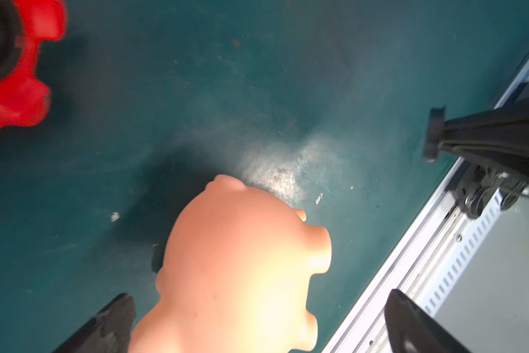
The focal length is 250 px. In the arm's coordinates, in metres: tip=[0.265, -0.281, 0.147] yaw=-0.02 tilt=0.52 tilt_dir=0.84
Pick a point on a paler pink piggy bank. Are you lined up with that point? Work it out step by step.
Paler pink piggy bank: at (245, 252)
Going straight down, the gripper lands at: (229, 233)
Gap right in the picture ≈ 0.007 m
Gap up in the picture ≈ -0.009 m
Picture right, in the arm's axes = (cos(yaw), sin(yaw)) = (cos(-0.02), sin(-0.02)) = (1.000, -0.020)
Picture up, in the arm's axes = (-sin(yaw), cos(yaw)) = (0.020, 1.000)
Move = gap right * picture right + gap up * picture up = 0.007 * (1.000, -0.020) + (-0.009) * (0.020, 1.000) = (0.007, -0.009) m
Goal = tip + move = (0.265, -0.281) + (0.007, -0.009) = (0.272, -0.290) m
Distance to move = sqrt(0.007^2 + (-0.009)^2) = 0.011 m
Lined up (within 0.02 m)? 0.011 < 0.02, so yes
